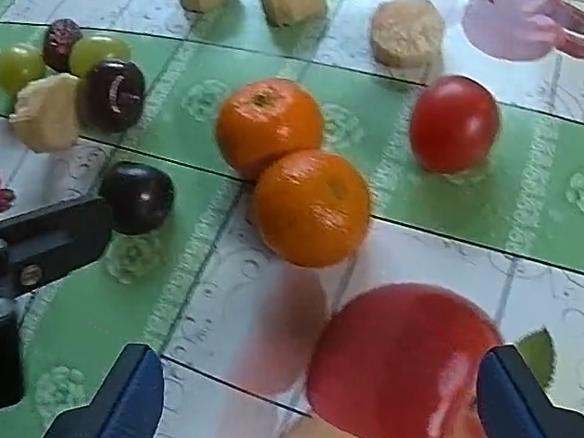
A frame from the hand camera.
> Which side of the red tomato at 456,118, right or left from the camera's view, can a gripper come in from sideways with no risk of bumping the dark cherry at 138,193?
right
> Cropping away the upper part of the picture bit by bit, which of the red tomato at 456,118 or the orange at 313,201 is the last to remain?
the orange
> Would cropping away the right half of this picture keep the red tomato at 456,118 in view?
no
> Hit the dark cherry at 138,193 from its left side, as seen in the image: would it move toward the picture's middle?
yes
